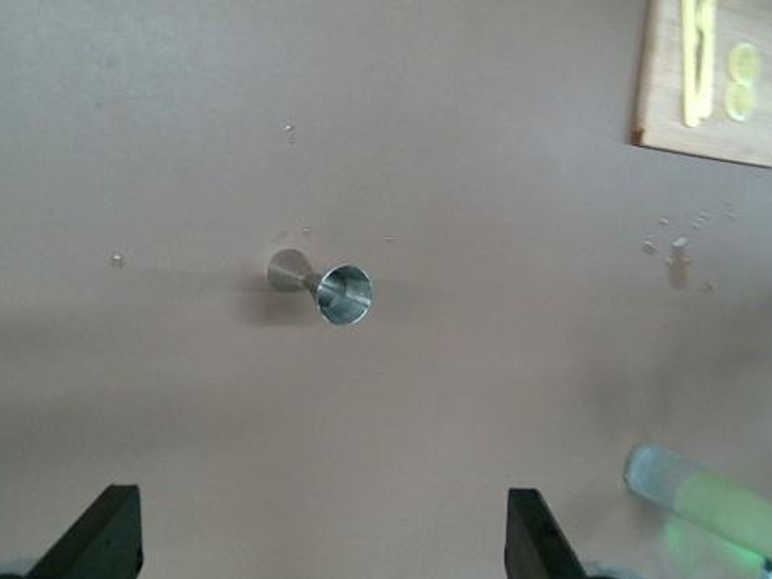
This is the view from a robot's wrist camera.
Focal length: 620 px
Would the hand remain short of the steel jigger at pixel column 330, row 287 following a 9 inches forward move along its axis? Yes
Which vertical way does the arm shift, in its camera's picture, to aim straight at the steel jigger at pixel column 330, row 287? Pointing the TCP at the steel jigger at pixel column 330, row 287 means moving it in the image up.
